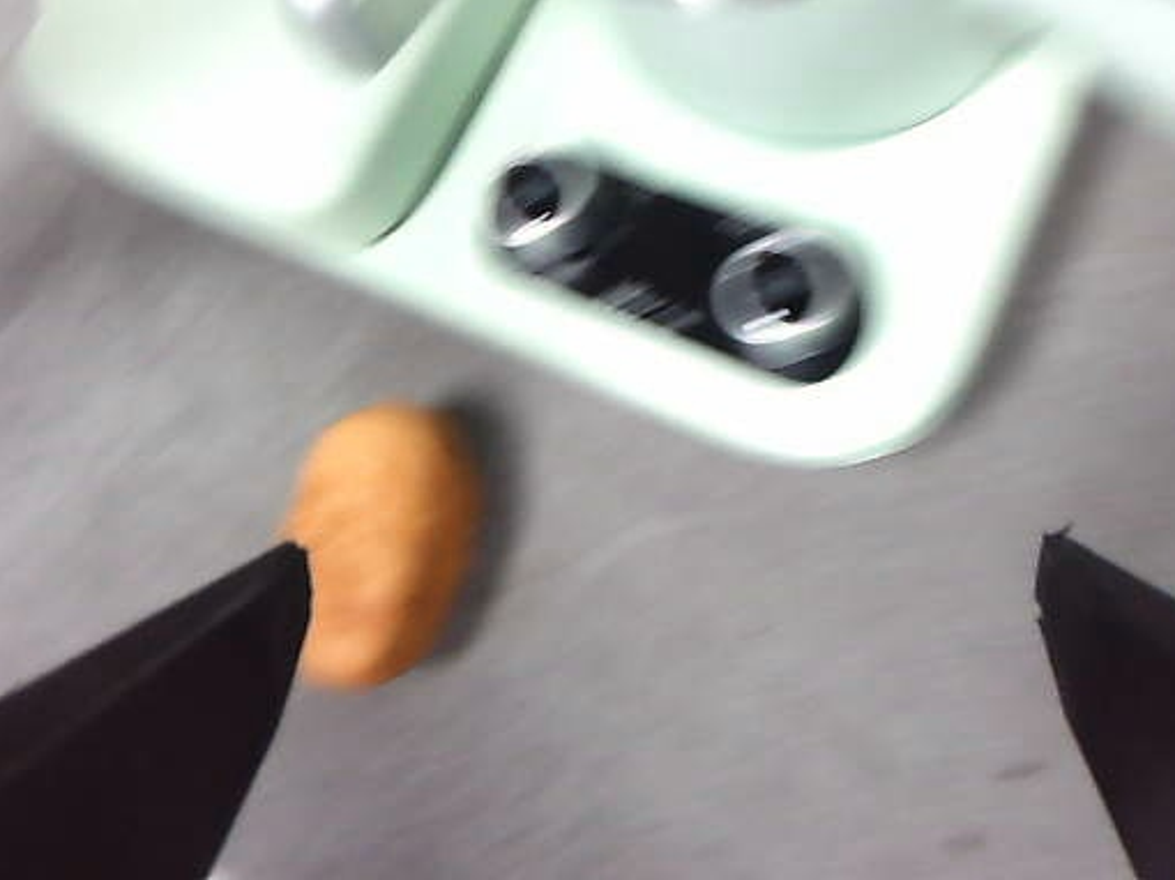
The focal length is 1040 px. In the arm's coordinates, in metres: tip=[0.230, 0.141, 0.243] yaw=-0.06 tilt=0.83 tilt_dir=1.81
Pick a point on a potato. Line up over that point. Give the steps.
Potato: at (388, 540)
Where the gripper would land: (889, 700)
Offset right in the image ≈ -0.147 m
Offset up in the image ≈ 0.046 m
Image right, in the arm's axes = (cos(yaw), sin(yaw)) = (cos(-0.06), sin(-0.06)) = (0.998, -0.060)
Image up, in the arm's axes = (-sin(yaw), cos(yaw)) = (0.060, 0.998)
Move = offset right * image right + offset up * image up = -0.147 * (0.998, -0.060) + 0.046 * (0.060, 0.998) = (-0.144, 0.055) m
Target = tip + move = (0.230, 0.141) + (-0.144, 0.055) = (0.086, 0.196) m
Distance to move = sqrt((-0.144)^2 + 0.055^2) = 0.154 m
Lined up before the move (within 0.02 m)? 0.154 >= 0.02, so no
